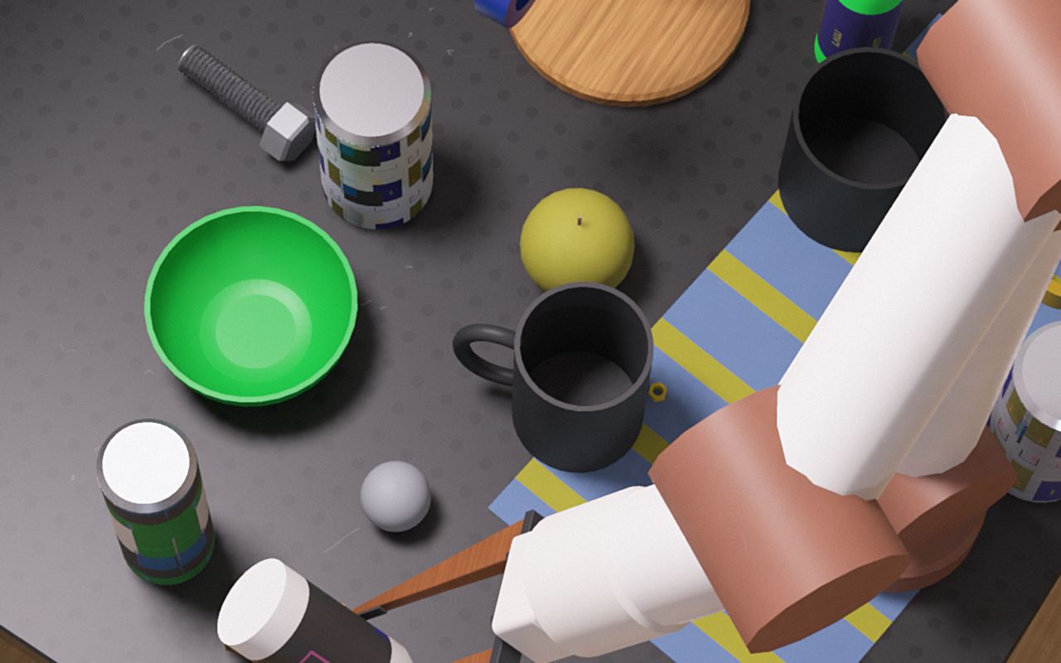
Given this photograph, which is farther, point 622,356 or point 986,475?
point 622,356

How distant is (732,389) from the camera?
1.771 m

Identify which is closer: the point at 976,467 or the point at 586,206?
the point at 976,467

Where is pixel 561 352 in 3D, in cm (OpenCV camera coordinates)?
(1.8, 1.2, 177.2)

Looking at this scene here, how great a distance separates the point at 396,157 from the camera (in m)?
1.717

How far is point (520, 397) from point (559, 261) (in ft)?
0.303

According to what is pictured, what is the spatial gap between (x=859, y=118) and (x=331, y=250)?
1.092ft

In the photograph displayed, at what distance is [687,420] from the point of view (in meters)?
1.763

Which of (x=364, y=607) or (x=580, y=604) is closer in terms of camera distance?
(x=580, y=604)

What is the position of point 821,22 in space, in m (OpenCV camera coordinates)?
(0.174, -0.184, 1.821)

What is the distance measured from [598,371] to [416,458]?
117 mm

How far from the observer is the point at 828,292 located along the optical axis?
1796 mm

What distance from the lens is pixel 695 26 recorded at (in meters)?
1.846

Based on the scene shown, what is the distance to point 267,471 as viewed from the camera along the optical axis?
5.733 ft

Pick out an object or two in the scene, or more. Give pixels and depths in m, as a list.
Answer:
- ball (395, 496): 1.702 m
- bowl (251, 306): 1.781 m

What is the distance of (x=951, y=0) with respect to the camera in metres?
1.872

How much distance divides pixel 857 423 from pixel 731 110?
2.002 feet

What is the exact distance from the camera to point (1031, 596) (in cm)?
172.8
